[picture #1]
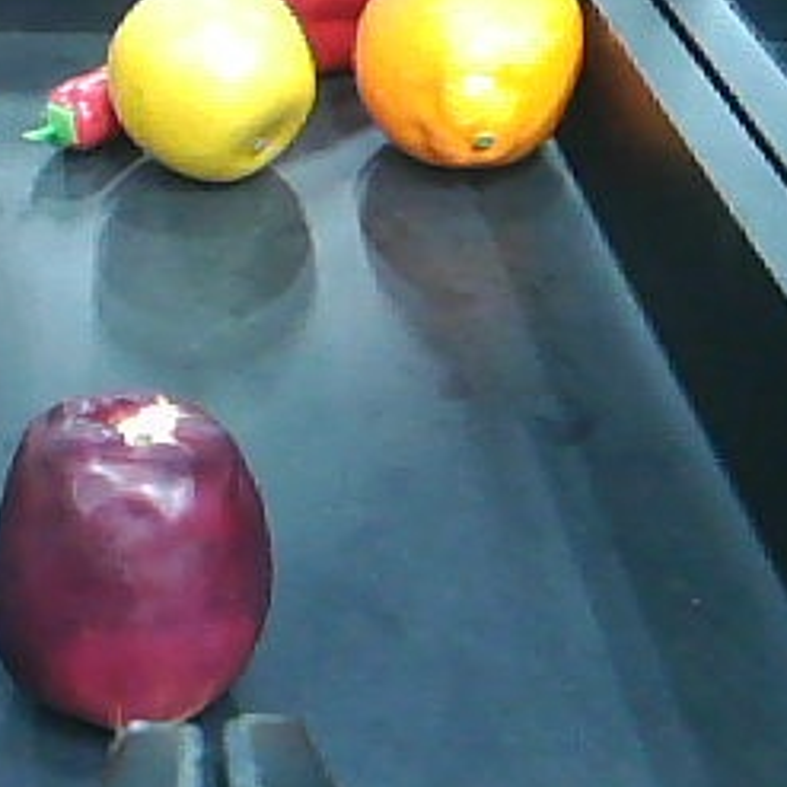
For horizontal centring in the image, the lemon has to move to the right.
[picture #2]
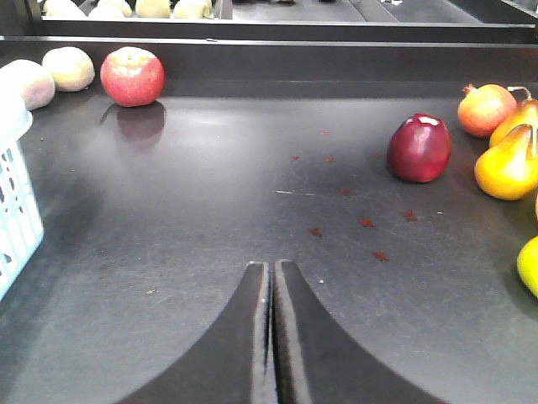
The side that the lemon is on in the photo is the right.
